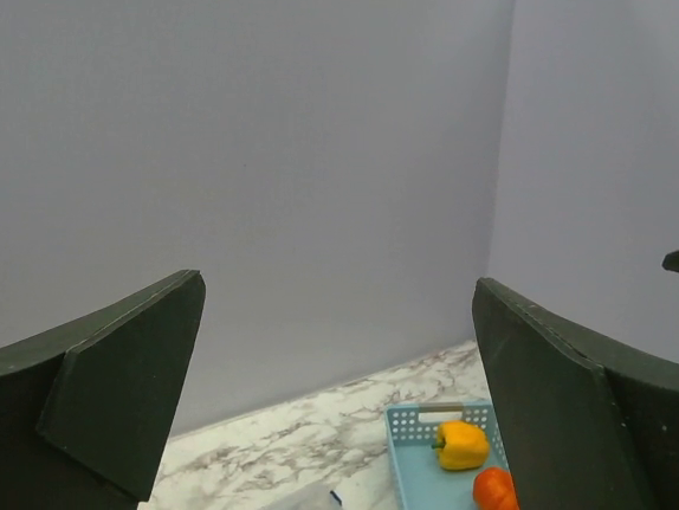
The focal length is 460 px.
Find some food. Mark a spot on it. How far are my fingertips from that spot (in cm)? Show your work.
Where the fingertips would meet: at (333, 290), depth: about 14.9 cm
Food: at (461, 445), depth: about 76.1 cm
Ahead = object depth - fingertip depth = 76.1 - 14.9 = 61.2 cm
Right of the fingertips: about 18.6 cm
Down from the fingertips: about 33.4 cm
Straight-line distance = sqrt(ahead^2 + right^2 + down^2) = sqrt(61.2^2 + 18.6^2 + 33.4^2) = 72.2 cm
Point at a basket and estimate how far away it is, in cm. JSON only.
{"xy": [425, 486], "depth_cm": 75.1}
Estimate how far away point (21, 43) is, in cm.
59.2
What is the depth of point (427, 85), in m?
0.948
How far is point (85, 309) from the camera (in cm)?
72.3
